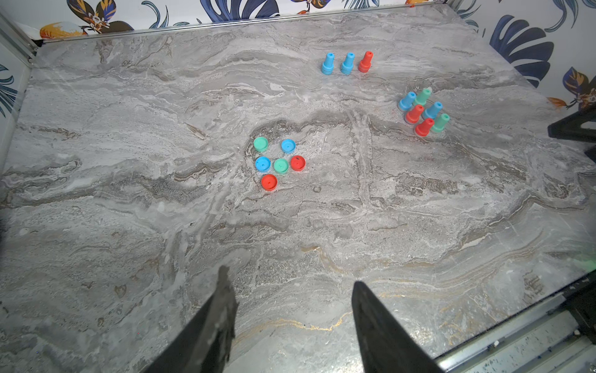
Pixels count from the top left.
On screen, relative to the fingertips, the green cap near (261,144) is higher.
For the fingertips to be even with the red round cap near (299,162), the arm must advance 11 in.
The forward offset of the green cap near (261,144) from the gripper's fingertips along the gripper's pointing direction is 12 in.
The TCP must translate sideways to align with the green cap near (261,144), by 2 in to the left.
